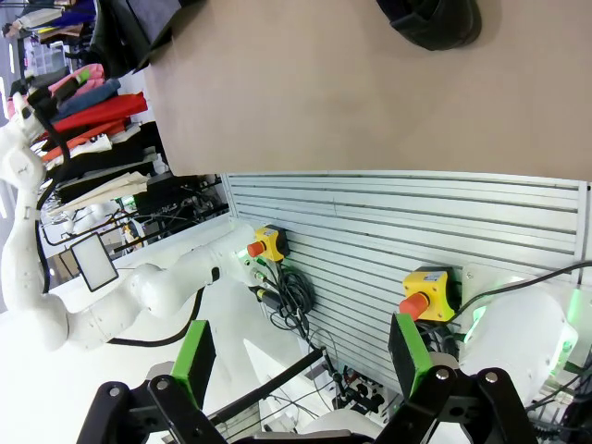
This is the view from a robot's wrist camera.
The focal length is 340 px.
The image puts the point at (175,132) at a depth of 0.898 meters.
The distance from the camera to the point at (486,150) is 0.284 meters.
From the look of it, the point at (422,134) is 0.335 meters from the camera.
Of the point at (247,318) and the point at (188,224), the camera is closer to the point at (247,318).
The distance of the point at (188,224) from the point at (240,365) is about 2.640 meters.
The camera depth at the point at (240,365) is 1.350 meters.
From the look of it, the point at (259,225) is 1.013 meters from the camera.
